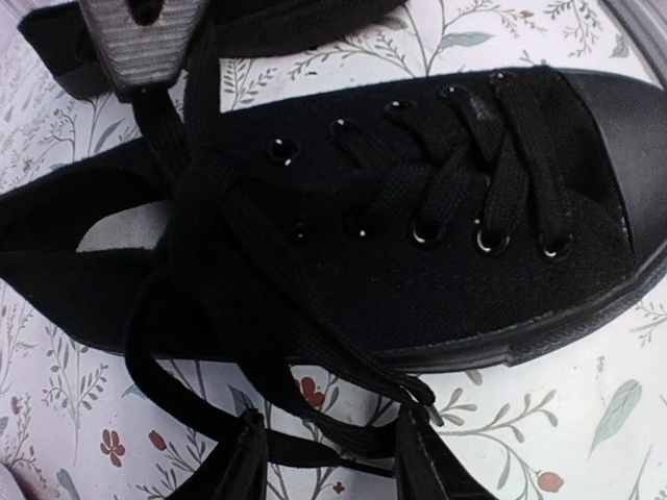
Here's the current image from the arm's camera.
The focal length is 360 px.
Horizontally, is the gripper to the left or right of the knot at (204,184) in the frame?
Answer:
Right
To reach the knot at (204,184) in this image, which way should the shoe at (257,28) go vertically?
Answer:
Down
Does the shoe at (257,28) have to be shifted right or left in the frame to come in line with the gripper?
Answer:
Right
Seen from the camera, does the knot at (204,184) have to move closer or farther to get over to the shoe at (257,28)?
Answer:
Farther
